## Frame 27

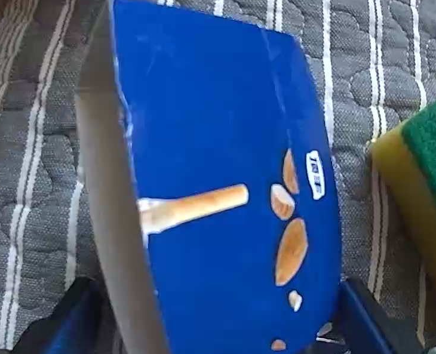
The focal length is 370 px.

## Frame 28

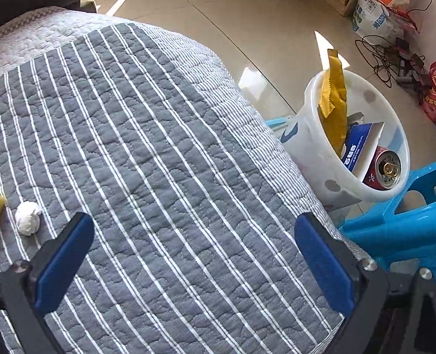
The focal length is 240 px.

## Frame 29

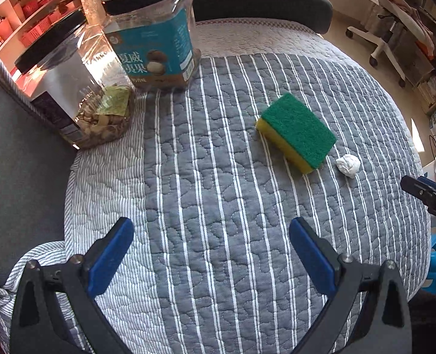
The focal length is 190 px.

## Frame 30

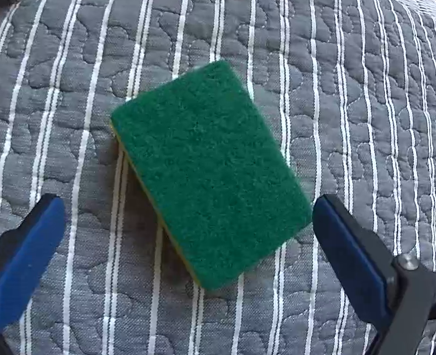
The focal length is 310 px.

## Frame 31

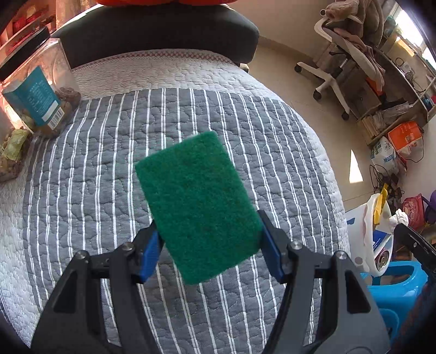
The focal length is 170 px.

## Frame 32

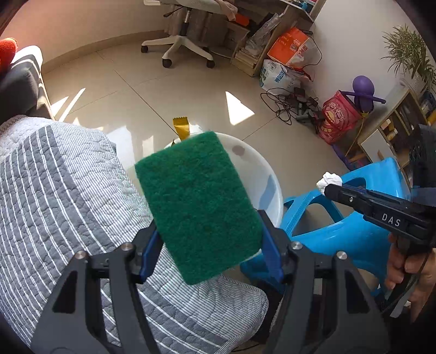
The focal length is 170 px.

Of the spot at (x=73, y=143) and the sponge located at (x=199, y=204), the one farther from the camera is the spot at (x=73, y=143).
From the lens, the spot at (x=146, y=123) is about 62.4 centimetres away.
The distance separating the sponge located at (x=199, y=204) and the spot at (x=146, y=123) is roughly 62.3 centimetres.
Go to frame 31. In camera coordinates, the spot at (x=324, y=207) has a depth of 22.0 centimetres.
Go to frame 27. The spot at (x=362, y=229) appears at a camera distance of 11.9 centimetres.
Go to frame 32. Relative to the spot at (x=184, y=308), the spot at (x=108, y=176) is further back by 6.6 centimetres.
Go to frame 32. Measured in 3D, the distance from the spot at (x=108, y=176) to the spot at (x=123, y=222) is 7.8 centimetres.
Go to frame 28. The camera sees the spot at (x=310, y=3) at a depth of 95.6 centimetres.
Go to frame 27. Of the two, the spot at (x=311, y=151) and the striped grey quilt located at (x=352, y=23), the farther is the striped grey quilt located at (x=352, y=23).
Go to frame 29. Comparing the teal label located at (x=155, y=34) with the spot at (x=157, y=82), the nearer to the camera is the teal label located at (x=155, y=34).
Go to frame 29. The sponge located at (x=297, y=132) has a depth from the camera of 18.8 centimetres.
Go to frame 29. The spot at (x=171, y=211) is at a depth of 19.0 centimetres.
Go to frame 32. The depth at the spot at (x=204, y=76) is 93.4 centimetres.
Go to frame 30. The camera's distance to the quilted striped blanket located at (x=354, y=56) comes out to 18.7 centimetres.
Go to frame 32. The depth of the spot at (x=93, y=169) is 20.8 centimetres.
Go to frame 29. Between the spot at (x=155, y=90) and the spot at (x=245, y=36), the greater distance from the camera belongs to the spot at (x=245, y=36).
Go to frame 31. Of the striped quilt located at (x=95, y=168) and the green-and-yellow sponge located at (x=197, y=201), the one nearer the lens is the green-and-yellow sponge.
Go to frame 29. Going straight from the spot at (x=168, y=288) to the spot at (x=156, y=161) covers 14.3 centimetres.
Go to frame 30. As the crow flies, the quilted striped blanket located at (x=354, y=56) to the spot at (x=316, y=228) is 13.2 centimetres.
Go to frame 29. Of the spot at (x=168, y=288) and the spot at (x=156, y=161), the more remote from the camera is the spot at (x=156, y=161).
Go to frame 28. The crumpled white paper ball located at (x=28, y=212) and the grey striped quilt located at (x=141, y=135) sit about 13.8 centimetres from each other.
